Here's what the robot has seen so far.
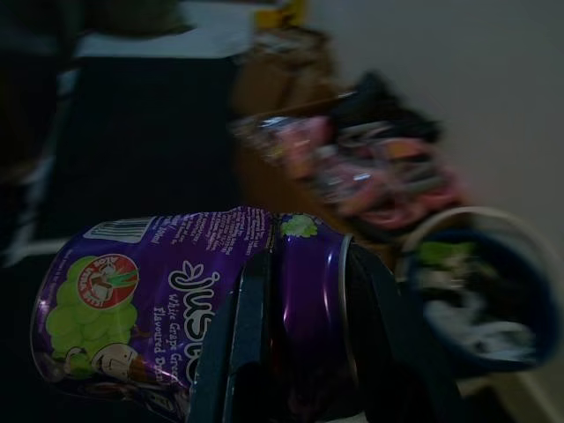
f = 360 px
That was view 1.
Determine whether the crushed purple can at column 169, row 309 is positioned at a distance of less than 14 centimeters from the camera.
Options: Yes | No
Yes
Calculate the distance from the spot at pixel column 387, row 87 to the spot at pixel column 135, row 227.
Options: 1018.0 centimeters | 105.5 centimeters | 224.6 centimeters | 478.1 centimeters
105.5 centimeters
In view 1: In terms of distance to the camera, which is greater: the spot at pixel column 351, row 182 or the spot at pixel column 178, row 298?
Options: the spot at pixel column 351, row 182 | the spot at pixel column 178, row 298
the spot at pixel column 351, row 182
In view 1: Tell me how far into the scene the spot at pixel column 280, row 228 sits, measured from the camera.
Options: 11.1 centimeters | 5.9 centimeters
11.1 centimeters
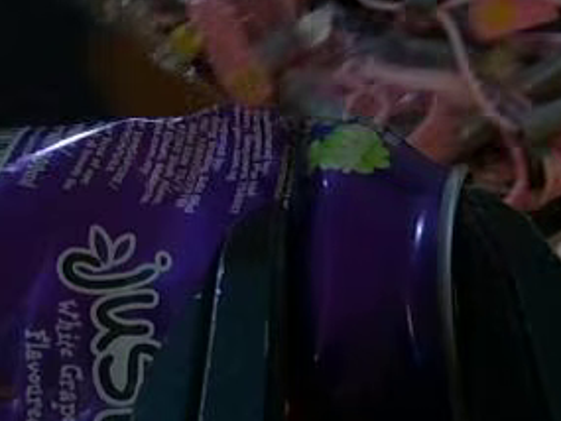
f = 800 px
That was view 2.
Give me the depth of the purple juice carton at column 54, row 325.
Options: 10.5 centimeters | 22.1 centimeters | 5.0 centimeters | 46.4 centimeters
10.5 centimeters
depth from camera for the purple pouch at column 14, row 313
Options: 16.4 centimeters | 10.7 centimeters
10.7 centimeters
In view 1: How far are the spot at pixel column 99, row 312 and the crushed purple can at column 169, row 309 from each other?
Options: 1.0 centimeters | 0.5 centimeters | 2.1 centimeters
2.1 centimeters
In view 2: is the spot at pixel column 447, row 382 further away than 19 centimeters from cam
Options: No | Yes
No
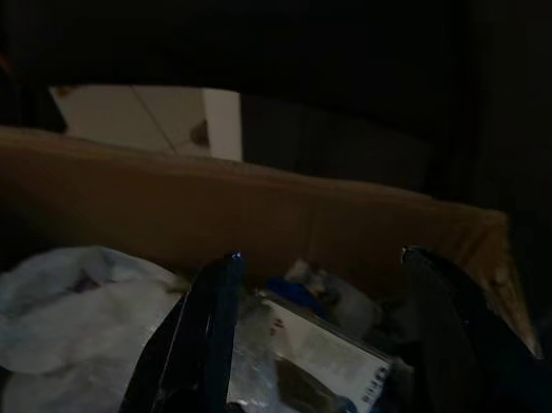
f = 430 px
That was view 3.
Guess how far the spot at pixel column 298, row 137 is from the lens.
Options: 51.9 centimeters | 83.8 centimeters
83.8 centimeters
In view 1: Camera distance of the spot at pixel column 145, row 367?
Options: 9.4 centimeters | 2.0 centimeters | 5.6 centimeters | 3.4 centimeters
9.4 centimeters
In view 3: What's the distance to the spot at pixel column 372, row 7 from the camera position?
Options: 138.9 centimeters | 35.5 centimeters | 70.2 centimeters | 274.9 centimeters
35.5 centimeters
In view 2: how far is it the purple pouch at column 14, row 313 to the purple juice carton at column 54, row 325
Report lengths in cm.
0.6 centimeters
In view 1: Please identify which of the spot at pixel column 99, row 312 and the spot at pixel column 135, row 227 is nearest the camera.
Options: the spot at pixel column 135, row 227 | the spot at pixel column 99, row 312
the spot at pixel column 99, row 312
